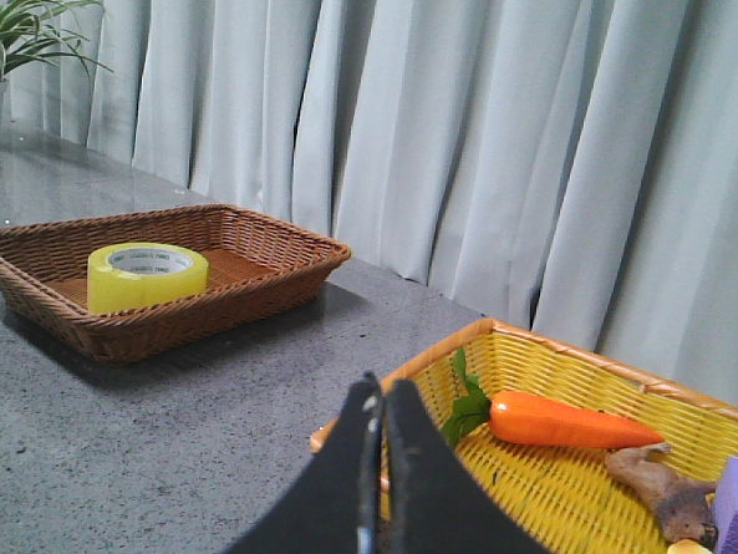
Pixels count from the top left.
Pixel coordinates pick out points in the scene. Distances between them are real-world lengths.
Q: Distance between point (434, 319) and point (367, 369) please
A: Around 164 mm
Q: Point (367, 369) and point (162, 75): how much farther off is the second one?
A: Around 505 mm
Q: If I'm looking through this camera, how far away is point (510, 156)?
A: Around 693 mm
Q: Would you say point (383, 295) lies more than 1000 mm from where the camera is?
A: No
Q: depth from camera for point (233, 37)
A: Around 981 mm
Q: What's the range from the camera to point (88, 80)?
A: Around 1276 mm
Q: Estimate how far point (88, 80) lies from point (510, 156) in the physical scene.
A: Around 983 mm
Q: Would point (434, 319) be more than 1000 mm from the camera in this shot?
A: No
